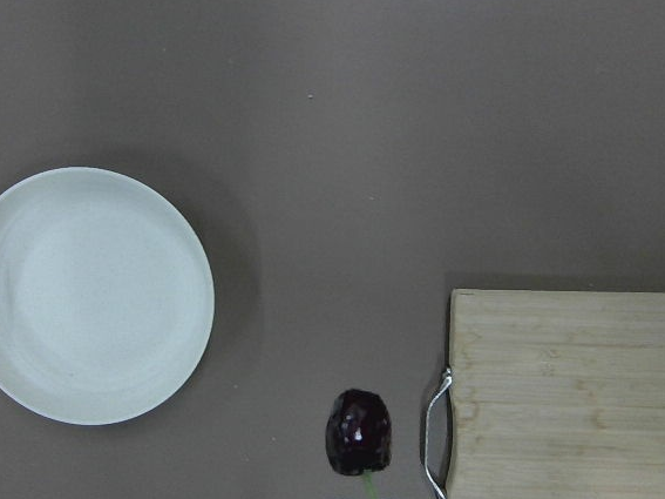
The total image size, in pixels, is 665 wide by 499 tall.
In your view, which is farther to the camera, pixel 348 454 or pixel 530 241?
pixel 530 241

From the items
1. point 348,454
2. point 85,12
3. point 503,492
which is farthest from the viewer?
point 503,492

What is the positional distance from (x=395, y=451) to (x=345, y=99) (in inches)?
11.17

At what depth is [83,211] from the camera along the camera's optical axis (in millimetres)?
415

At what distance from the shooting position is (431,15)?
0.414 meters

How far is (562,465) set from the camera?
1.421 feet

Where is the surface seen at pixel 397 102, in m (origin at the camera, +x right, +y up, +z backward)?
(0.050, 0.114, -0.419)

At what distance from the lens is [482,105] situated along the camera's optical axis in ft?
1.378

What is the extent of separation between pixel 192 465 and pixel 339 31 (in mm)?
364

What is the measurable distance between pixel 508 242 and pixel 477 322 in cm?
6.7

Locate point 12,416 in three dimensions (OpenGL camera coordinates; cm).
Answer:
(-26.0, -13.5, -43.5)

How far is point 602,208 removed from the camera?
1.401ft

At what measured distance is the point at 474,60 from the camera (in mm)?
417

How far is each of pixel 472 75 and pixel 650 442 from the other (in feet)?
1.035

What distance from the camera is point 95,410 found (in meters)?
0.416

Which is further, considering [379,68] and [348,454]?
[379,68]

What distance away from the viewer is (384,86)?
41.8 cm

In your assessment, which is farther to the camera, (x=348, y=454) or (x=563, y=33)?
(x=563, y=33)

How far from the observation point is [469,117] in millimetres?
421

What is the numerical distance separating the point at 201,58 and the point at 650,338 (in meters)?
0.407

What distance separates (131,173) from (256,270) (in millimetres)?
124

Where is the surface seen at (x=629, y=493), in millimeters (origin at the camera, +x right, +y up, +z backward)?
(232, -191, -433)

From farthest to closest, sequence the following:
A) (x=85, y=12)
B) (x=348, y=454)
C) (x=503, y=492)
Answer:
(x=503, y=492) > (x=85, y=12) > (x=348, y=454)
